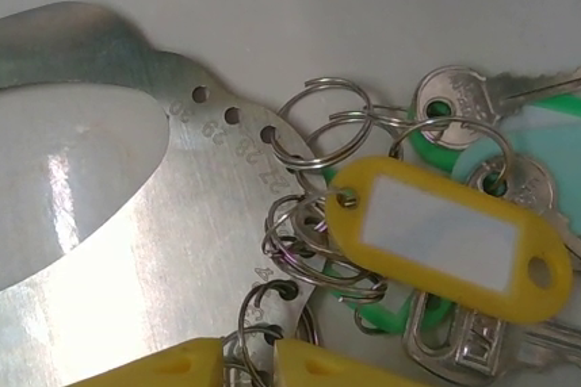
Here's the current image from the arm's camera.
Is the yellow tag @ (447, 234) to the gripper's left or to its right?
Right.
